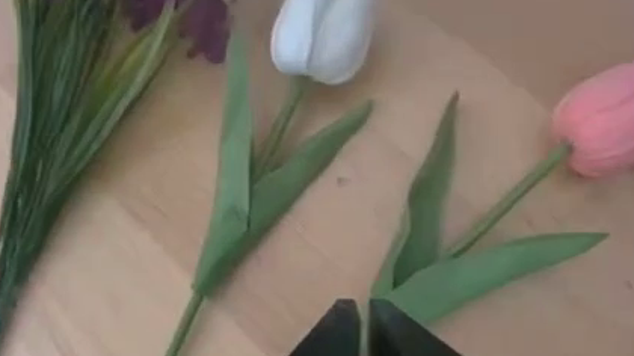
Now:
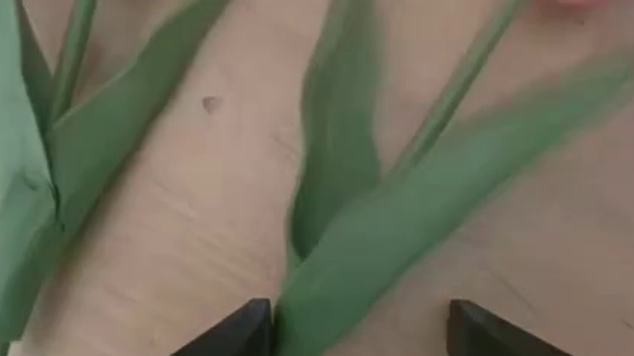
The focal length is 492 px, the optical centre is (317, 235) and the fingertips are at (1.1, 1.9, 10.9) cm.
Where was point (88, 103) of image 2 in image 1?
[276, 174]
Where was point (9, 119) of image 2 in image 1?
[234, 177]
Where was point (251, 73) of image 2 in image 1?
[369, 169]
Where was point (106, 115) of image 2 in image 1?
[282, 181]
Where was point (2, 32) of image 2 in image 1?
[241, 130]
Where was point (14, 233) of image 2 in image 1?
[221, 239]
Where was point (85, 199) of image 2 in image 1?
[261, 227]
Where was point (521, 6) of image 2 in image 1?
[552, 169]
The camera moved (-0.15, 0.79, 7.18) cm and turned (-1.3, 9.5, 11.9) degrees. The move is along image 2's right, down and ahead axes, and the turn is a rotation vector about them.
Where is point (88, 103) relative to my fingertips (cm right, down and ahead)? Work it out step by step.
Match in image 1: (276, 174)
Lens distortion: small
Corrected for the turn = (276, 174) rotated by (1.3, -9.5, -11.9) degrees = (179, 179)
Parallax in x = 179 − 88 = 91 px
Pixels from centre = 179 − 317 = -138 px
Depth = (focal length × move right − pixels from centre × move ahead) ÷ parallax = (492 × (-0.15) − (-138) × 7.18) ÷ 91 = (-73.8 − (-990.84)) ÷ 91 = 917.04 ÷ 91 = 10.1 cm
Right of the camera = (x − centre x) × depth ÷ focal length = (88 − 317) × 10.1 ÷ 492 = -4.7 cm
Down from the camera = (y − centre y) × depth ÷ focal length = (103 − 235) × 10.1 ÷ 492 = -2.7 cm
Offset = (right, down, depth) − fingertips = (-4.7, -2.7, 10.1) − (1.1, 1.9, 10.9) = (-5.8, -4.6, -0.8) cm
Between the fingers? no
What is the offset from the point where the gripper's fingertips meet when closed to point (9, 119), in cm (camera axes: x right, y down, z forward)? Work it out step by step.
Match in image 1: (234, 177)
Lens distortion: small
Corrected for the turn = (234, 177) rotated by (1.3, -9.5, -11.9) degrees = (135, 191)
Parallax in x = 135 − 9 = 126 px
Pixels from centre = 135 − 317 = -182 px
Depth = (focal length × move right − pixels from centre × move ahead) ÷ parallax = (492 × (-0.15) − (-182) × 7.18) ÷ 126 = (-73.8 − (-1306.76)) ÷ 126 = 1232.96 ÷ 126 = 9.8 cm
Right of the camera = (x − centre x) × depth ÷ focal length = (9 − 317) × 9.8 ÷ 492 = -6.1 cm
Down from the camera = (y − centre y) × depth ÷ focal length = (119 − 235) × 9.8 ÷ 492 = -2.3 cm
Offset = (right, down, depth) − fingertips = (-6.1, -2.3, 9.8) − (1.1, 1.9, 10.9) = (-7.2, -4.2, -1.1) cm
Between the fingers? no
